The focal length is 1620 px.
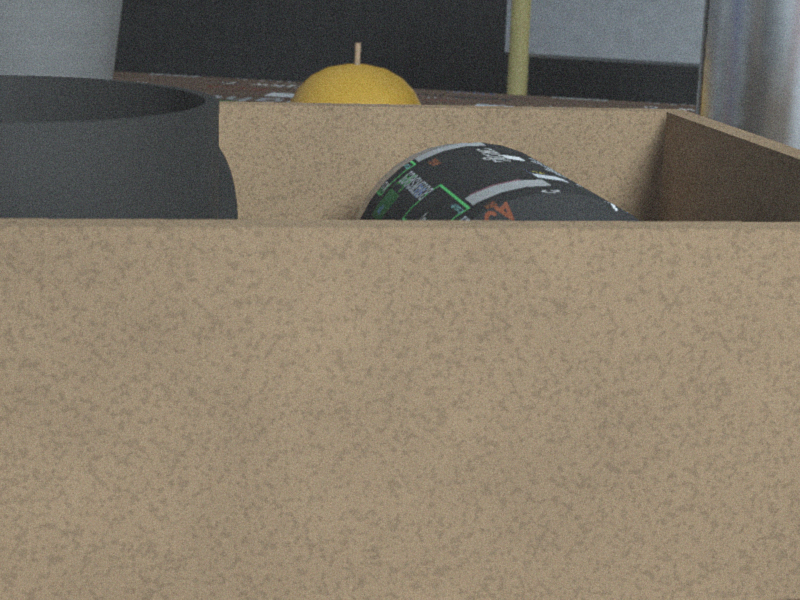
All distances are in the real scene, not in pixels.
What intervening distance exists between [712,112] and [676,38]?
1.675 meters

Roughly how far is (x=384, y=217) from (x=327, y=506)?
0.429ft

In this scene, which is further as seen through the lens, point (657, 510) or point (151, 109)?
point (151, 109)

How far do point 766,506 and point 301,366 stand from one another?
97 millimetres

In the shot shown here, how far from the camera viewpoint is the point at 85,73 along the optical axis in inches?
24.31

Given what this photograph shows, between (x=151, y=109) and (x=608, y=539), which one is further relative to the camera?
(x=151, y=109)

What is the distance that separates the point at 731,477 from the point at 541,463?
0.039 meters

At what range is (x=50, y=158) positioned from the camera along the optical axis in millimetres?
305

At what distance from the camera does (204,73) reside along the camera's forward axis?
11.945 ft

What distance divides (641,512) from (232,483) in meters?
0.079

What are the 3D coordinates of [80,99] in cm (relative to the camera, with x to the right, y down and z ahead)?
(-7.6, -4.8, 38.6)

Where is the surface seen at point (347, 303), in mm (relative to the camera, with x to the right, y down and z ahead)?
(-9, 1, 292)

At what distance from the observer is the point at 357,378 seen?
296 millimetres

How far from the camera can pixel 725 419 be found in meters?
0.311

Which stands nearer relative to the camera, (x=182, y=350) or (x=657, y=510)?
(x=182, y=350)

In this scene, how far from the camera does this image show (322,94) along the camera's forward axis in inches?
29.40

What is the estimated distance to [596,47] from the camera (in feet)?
7.329

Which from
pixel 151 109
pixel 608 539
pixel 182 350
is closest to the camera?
pixel 182 350

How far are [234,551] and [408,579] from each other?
0.111 ft

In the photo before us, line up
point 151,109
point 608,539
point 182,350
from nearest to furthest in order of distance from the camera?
point 182,350, point 608,539, point 151,109

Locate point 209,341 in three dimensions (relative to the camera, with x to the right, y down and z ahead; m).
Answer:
(-0.034, 0.007, 0.289)

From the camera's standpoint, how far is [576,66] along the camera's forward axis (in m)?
3.391

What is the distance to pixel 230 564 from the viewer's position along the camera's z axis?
0.983 ft
